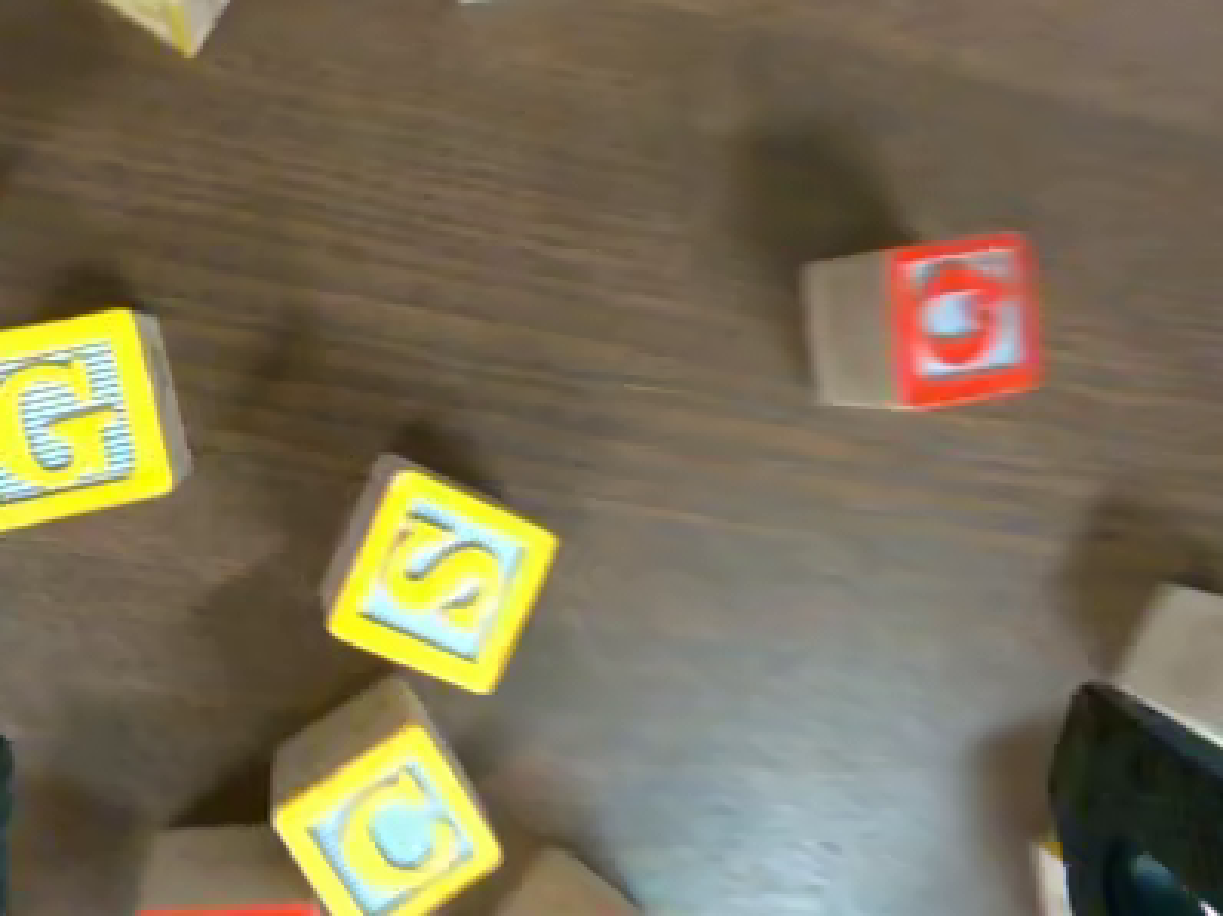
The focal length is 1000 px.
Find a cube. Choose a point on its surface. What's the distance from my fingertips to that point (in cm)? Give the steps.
Where the fingertips would meet: at (488, 767), depth: about 9.5 cm
Cube: at (56, 385), depth: about 15.6 cm
Forward = object depth - fingertip depth = 15.6 - 9.5 = 6.1 cm
Right of the fingertips: about -6.8 cm
Down from the fingertips: about -3.8 cm
Total distance = sqrt(forward^2 + right^2 + down^2) = sqrt(6.1^2 + (-6.8)^2 + (-3.8)^2) = 9.9 cm
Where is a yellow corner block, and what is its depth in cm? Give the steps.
Position in the image: (447, 560)
Opposite edges: (351, 540), (525, 618)
Size in pixels = sqrt((525 - 351)^2 + (618 - 540)^2) = 191 px
Physical size: about 3.3 cm
Distance = focal length * physical size / size in pixels = 1000 * 3.3 / 191 = 17.3 cm
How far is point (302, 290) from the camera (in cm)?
19.3
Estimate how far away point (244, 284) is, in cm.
19.1
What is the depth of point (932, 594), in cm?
22.4
